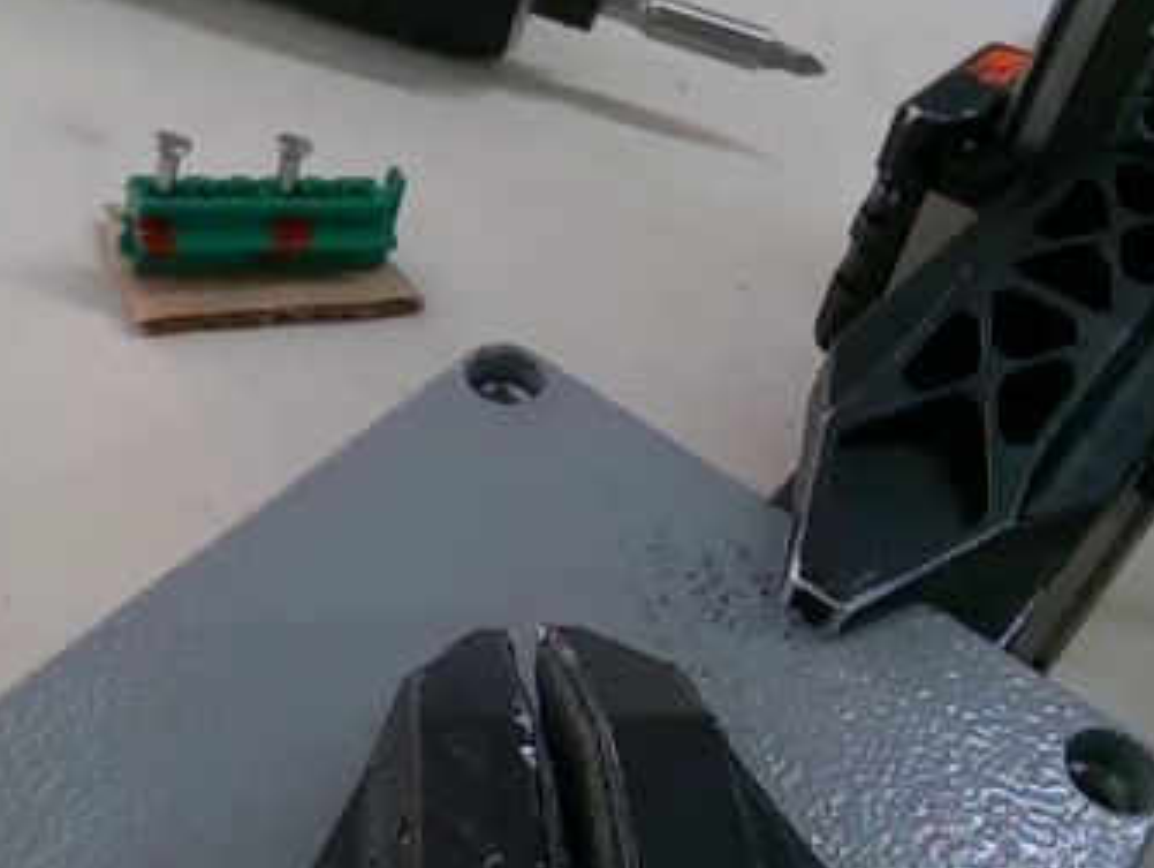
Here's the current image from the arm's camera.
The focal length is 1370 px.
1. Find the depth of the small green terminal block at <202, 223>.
About 216 mm.
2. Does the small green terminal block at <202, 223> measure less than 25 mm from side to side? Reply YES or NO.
YES.
